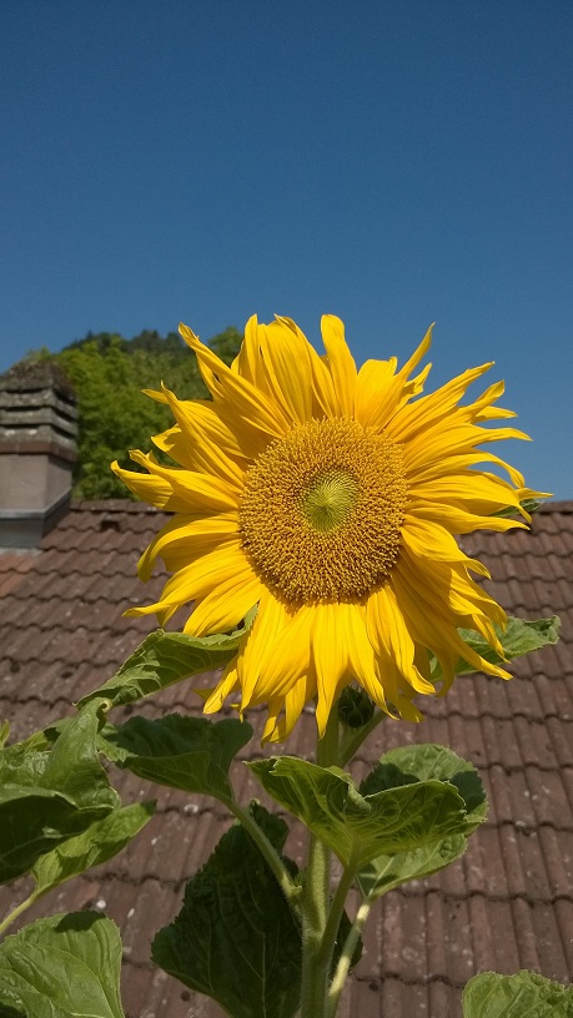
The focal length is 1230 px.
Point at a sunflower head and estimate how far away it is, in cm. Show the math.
Location: (330, 522)
Endpoints: (255, 319), (390, 712)
Size in the image = √((390 - 255)² + (712 - 319)²) = 416 px
Physical size ≈ 25.8 cm
Distance = focal length · physical size / size in the image = 1230 · 25.8 / 416 = 76.3 cm
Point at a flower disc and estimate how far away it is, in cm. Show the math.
Location: (325, 512)
Endpoints: (296, 603), (352, 421)
Size in the image = √((352 - 296)² + (603 - 421)²) = 190 px
Physical size ≈ 12.0 cm
Distance = focal length · physical size / size in the image = 1230 · 12.0 / 190 = 77.7 cm
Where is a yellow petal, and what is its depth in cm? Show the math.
Location: (340, 363)
Endpoints: (330, 315), (351, 418)
Size in the image = √((351 - 330)² + (418 - 315)²) = 105 px
Physical size ≈ 6.8 cm
Distance = focal length · physical size / size in the image = 1230 · 6.8 / 105 = 79.7 cm
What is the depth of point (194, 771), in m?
0.723
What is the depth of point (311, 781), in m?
0.644
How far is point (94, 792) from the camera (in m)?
0.605
